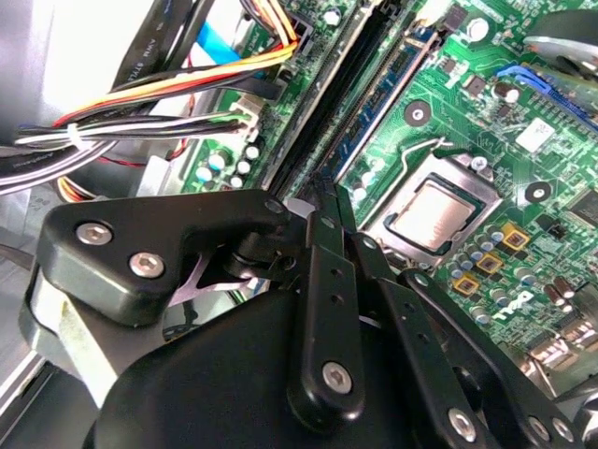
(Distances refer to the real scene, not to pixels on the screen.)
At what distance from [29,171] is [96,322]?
8.9 cm

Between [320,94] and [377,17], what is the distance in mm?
36

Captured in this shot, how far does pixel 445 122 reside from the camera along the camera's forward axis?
168 millimetres

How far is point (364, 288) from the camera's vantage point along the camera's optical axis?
110 millimetres

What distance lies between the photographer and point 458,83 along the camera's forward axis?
0.160 m

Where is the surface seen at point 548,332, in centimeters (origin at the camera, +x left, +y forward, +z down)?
(-15.8, 23.2, 7.0)

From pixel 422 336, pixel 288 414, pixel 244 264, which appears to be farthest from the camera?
pixel 244 264

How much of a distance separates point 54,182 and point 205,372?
0.464ft

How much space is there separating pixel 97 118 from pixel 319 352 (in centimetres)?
10.9

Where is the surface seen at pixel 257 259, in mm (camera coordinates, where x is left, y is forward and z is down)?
(13, 115, 12)

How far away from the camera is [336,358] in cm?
6.9

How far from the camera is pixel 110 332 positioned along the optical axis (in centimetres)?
7.0

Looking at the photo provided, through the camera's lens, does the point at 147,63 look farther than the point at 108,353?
Yes

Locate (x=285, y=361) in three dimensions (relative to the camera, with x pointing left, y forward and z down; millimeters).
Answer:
(2, 73, 27)

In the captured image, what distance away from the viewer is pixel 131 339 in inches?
2.78

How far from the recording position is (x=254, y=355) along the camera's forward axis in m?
0.071

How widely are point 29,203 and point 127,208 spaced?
0.104 meters

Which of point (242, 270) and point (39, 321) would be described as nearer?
point (39, 321)

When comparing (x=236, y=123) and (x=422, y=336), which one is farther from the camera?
(x=236, y=123)

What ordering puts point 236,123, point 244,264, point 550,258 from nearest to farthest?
1. point 244,264
2. point 236,123
3. point 550,258

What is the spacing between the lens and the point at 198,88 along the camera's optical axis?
0.122 m

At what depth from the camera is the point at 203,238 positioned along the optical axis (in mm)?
97
